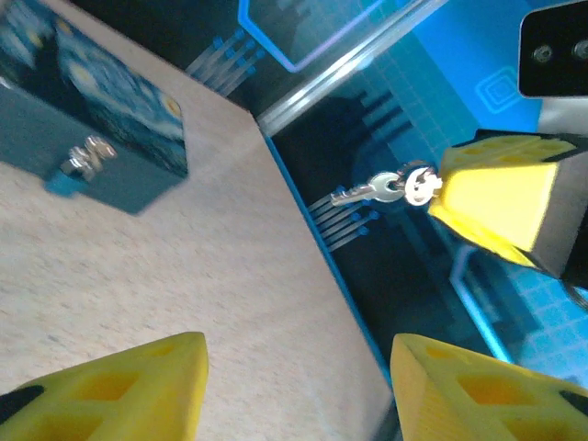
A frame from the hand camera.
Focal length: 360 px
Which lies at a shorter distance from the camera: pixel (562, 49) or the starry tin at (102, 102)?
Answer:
pixel (562, 49)
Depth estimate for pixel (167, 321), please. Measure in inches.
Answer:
roughly 13.3 in
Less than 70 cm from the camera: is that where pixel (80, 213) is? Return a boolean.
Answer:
true
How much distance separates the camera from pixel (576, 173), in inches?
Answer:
roughly 5.5 in
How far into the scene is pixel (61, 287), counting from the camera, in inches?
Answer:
roughly 10.7 in
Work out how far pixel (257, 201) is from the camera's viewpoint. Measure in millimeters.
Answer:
roughly 649 mm
